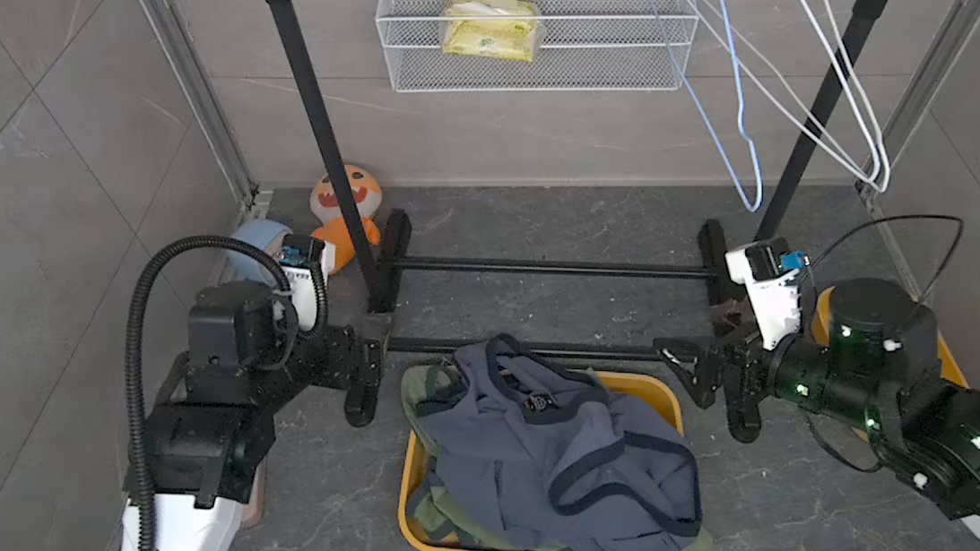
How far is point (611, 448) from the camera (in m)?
0.701
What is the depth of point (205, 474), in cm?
44.8
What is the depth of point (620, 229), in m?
1.166
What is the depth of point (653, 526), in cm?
71.5
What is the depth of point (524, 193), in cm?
121.9
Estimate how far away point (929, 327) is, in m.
0.464
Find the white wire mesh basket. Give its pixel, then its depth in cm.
(460, 31), 88.3 cm
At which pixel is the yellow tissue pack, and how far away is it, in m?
(479, 22), 0.879 m
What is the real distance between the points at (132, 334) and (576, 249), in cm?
77.9
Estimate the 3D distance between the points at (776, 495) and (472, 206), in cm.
69.2
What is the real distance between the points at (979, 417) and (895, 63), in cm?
78.9
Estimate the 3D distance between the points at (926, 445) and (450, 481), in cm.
51.4
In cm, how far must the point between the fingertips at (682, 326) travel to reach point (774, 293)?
12.1
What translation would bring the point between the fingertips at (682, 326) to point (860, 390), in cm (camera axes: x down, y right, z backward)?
3.1, 10.5, 14.8
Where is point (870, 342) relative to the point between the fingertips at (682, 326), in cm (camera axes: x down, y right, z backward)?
-1.2, 9.2, 18.7
